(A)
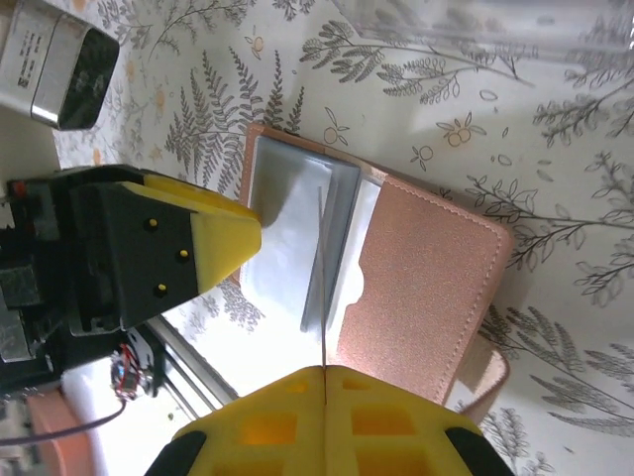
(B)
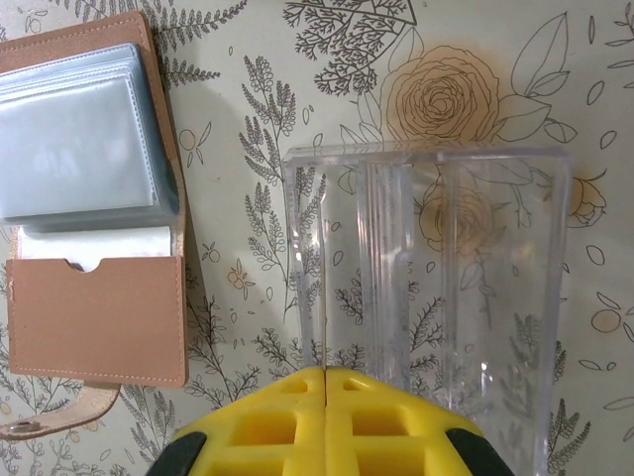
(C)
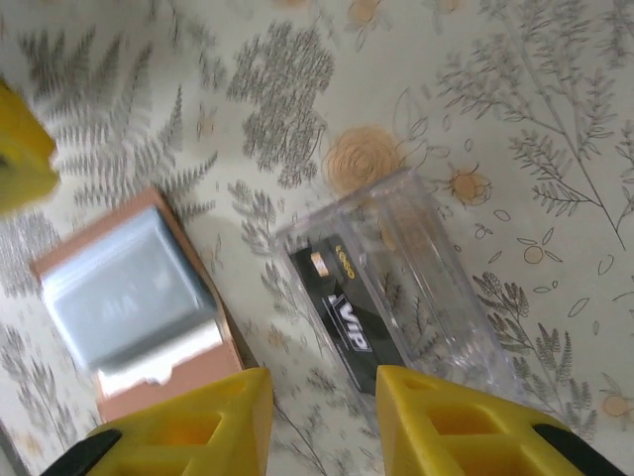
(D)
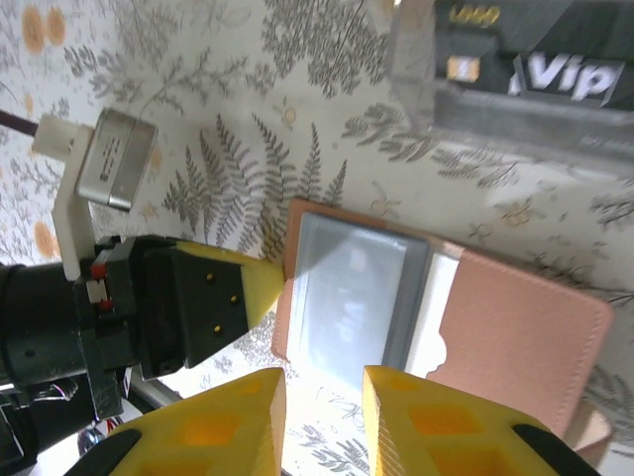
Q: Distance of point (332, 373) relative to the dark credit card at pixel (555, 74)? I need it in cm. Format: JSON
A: {"answer_cm": 17.3}
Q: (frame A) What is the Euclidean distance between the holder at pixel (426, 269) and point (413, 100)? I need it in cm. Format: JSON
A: {"answer_cm": 6.8}
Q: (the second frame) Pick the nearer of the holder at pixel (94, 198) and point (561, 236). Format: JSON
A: {"answer": "point (561, 236)"}
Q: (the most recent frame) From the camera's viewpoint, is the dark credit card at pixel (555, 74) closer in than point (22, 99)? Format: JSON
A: {"answer": true}
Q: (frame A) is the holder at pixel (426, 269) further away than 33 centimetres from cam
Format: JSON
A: {"answer": false}
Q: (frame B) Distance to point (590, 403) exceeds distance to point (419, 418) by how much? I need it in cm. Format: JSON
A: {"answer_cm": 8.4}
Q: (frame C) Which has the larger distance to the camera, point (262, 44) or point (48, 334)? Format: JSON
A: {"answer": "point (48, 334)"}
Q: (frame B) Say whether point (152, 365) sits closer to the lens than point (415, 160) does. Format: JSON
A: {"answer": false}
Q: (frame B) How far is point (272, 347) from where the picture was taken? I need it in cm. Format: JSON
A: {"answer_cm": 18.2}
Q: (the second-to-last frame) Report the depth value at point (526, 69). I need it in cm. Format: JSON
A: {"answer_cm": 18.6}
